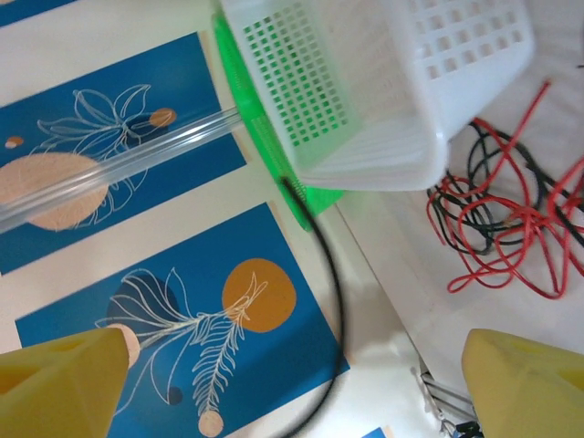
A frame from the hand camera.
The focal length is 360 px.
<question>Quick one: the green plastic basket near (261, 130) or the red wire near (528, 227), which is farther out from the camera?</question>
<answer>green plastic basket</answer>
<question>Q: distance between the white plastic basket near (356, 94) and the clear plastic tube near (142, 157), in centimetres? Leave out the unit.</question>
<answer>60.0</answer>
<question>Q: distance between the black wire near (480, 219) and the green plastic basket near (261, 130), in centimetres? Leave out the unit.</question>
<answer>55.9</answer>
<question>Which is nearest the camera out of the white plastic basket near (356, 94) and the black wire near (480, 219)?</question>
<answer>black wire</answer>
